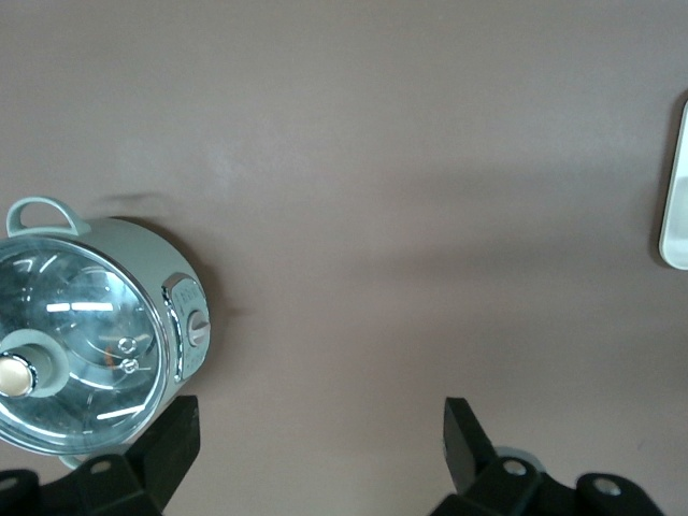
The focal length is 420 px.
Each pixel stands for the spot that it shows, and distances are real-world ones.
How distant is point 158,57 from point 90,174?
169 millimetres

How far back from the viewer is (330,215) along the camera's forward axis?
52.6 centimetres

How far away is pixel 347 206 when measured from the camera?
52.3cm

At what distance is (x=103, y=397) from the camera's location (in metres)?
0.501

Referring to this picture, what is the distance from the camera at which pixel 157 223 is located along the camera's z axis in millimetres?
533

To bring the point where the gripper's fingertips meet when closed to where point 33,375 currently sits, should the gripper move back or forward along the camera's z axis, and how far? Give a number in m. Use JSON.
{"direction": "forward", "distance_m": 0.209}

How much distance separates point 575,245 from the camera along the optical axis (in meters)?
0.526

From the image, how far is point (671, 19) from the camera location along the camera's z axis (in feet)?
1.548

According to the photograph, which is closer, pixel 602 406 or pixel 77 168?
pixel 77 168

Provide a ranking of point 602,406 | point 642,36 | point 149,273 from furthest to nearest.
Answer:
point 602,406, point 642,36, point 149,273

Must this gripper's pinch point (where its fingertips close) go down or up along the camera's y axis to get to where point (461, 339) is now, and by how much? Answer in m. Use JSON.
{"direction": "down", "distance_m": 0.040}

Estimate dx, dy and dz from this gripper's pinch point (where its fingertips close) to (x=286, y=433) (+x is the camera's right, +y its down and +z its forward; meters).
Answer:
(-0.076, 0.181, 0.426)

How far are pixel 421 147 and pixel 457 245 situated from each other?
13.0 centimetres

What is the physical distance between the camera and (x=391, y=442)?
0.589m

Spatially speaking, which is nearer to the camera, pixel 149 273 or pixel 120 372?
pixel 149 273

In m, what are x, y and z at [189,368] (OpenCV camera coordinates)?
(-0.179, 0.120, 0.471)

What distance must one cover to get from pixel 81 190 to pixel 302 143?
0.290 meters

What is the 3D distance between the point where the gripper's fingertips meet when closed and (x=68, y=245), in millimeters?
358

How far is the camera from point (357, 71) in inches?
19.29

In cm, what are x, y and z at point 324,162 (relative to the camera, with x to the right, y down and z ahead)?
(-2.9, -12.3, 51.2)

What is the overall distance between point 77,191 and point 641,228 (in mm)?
715

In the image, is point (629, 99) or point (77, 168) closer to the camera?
point (629, 99)

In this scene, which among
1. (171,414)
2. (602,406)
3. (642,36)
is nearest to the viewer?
(171,414)

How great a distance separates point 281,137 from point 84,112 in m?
0.244

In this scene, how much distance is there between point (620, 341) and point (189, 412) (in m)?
0.586

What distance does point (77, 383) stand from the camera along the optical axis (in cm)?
50.4

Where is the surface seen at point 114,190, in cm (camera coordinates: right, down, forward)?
(-29.6, -9.1, 52.6)
